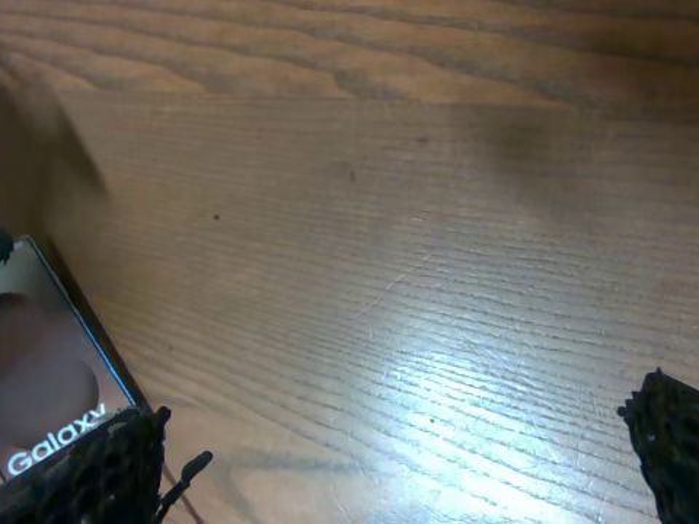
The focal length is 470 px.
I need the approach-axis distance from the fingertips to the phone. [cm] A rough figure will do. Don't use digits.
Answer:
Eighteen centimetres.
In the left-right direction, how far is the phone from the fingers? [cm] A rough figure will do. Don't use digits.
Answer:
Twenty-four centimetres to the left.
